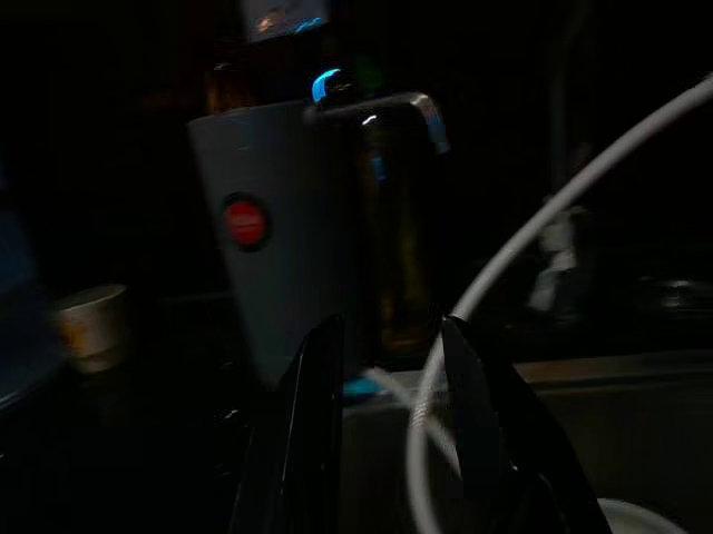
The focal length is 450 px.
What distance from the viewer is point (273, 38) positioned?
1.542 feet

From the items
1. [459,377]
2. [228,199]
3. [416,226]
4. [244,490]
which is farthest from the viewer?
[416,226]

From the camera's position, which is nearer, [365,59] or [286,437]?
[286,437]

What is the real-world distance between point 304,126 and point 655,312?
0.381 metres

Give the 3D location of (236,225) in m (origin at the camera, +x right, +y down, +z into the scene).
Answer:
(-0.099, -0.027, 0.372)

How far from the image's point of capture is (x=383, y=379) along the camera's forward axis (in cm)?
43.8

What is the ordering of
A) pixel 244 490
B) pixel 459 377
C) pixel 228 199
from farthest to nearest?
pixel 228 199 > pixel 459 377 > pixel 244 490

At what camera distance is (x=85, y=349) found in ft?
1.690

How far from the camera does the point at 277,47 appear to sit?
1.551ft

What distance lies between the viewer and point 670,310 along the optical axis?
1.437 ft

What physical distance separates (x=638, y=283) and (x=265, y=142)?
404 mm

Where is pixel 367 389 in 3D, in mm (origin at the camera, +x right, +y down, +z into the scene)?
(11, 129, 438)

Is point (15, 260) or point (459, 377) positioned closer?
point (459, 377)

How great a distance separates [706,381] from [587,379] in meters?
0.097

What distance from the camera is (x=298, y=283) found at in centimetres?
38.5

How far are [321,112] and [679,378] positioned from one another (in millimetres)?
388

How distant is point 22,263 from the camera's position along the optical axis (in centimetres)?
52.5

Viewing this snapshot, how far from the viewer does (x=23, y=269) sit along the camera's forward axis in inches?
20.58

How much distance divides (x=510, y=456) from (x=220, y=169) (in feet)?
1.125

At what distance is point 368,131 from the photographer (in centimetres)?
40.7

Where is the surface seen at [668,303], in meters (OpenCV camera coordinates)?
(0.312, 0.045, 0.444)

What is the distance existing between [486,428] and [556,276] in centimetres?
38.9

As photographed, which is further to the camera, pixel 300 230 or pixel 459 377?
pixel 300 230
